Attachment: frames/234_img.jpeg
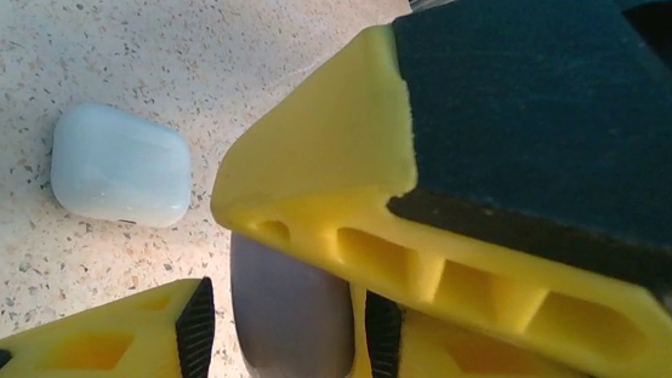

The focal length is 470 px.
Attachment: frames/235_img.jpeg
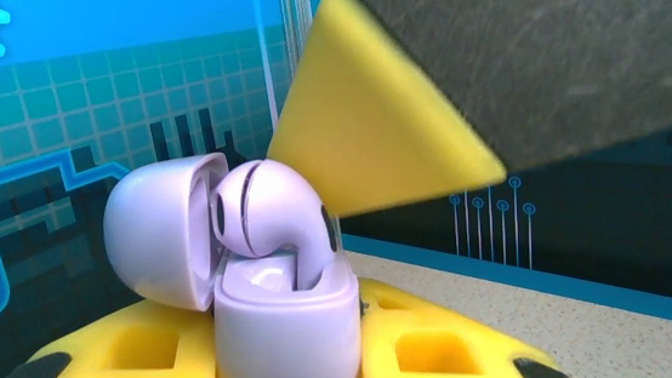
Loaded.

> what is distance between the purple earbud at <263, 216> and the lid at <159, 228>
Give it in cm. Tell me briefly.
Estimated: 1.4 centimetres.
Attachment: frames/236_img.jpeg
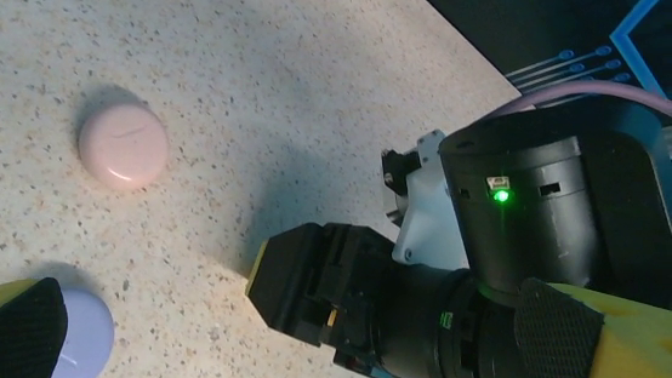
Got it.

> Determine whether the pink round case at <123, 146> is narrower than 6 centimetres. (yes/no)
yes
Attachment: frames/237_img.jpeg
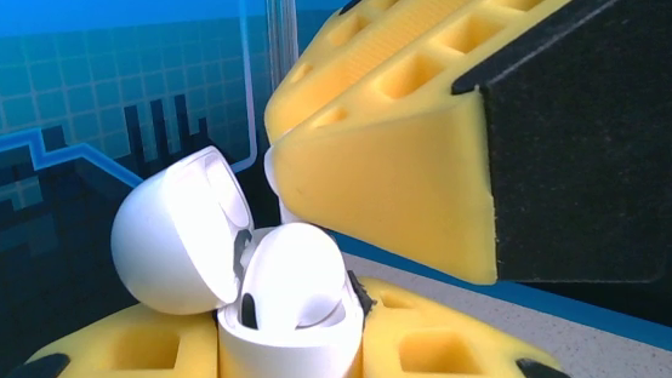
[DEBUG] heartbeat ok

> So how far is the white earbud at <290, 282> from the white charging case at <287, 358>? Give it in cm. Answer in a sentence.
That's roughly 1.3 centimetres.
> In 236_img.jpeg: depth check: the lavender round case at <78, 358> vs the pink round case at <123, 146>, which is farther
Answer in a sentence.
The farther one is the pink round case.
